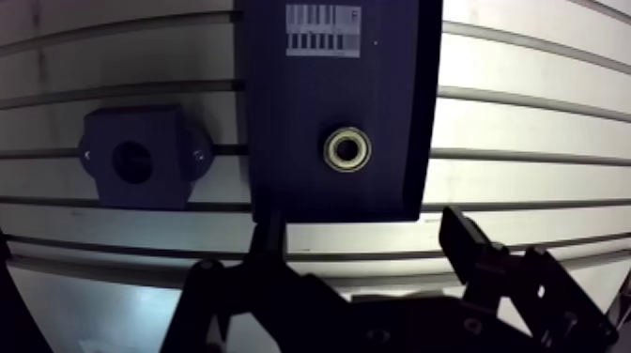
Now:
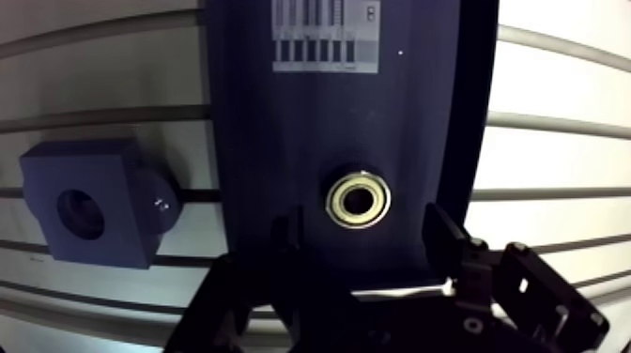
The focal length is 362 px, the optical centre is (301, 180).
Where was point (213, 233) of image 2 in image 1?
[237, 181]
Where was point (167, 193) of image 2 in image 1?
[204, 147]
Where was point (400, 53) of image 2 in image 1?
[375, 43]
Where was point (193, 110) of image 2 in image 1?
[226, 84]
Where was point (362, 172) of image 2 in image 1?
[350, 127]
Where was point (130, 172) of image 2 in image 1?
[178, 127]
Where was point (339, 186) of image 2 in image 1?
[332, 138]
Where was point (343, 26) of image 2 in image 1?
[335, 24]
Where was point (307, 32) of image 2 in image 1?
[310, 28]
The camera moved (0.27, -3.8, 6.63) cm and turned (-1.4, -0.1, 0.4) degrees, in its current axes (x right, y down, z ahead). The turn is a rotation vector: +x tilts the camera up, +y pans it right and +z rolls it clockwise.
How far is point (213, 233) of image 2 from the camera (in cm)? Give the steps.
Match in image 1: (237, 181)
Lens distortion: small
Corrected for the turn = (237, 181) rotated by (1.4, 0.1, -0.4) degrees = (238, 173)
Disparity in y = 173 - 233 = -60 px
Pixels from centre = 173 - 180 = -7 px
Depth = (focal length * move down - pixels from centre * move ahead) / disparity = (362 * (-3.8) - (-7) * 6.63) / (-60) = (-1375.6 - (-46.41)) / (-60) = -1329.19 / (-60) = 22.2 cm
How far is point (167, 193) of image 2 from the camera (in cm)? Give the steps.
Match in image 1: (204, 147)
Lens distortion: too large to triangulate
Estimated depth ~ 18.9 cm
